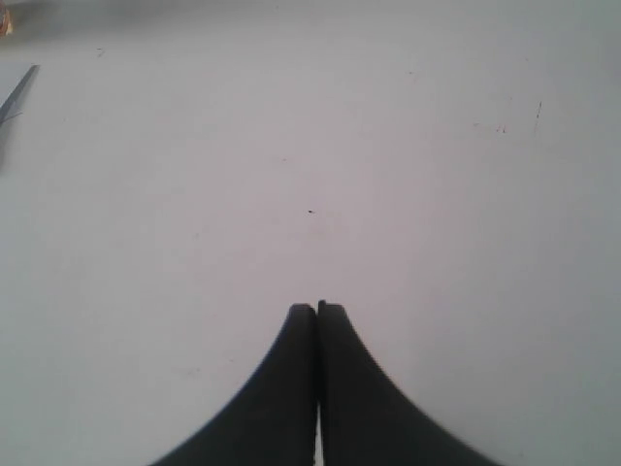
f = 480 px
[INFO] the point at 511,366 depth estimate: 23 cm
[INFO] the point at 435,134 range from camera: 36 cm
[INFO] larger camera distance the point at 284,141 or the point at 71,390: the point at 284,141
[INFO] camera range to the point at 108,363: 25 cm
